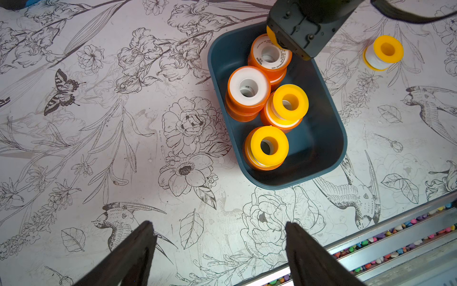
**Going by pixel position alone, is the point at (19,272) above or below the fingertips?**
The point at (19,272) appears below the fingertips in the picture.

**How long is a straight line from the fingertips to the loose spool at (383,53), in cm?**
44.7 cm.

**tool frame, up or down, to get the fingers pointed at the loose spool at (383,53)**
In the gripper's own frame, pointing straight at the loose spool at (383,53) requires the gripper to move up.

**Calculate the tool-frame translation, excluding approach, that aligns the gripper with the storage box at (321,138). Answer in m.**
Go 0.171 m to the right and 0.033 m down.

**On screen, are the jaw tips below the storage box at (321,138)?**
Yes.

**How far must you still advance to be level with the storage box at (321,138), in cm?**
Estimated 18.3 cm.

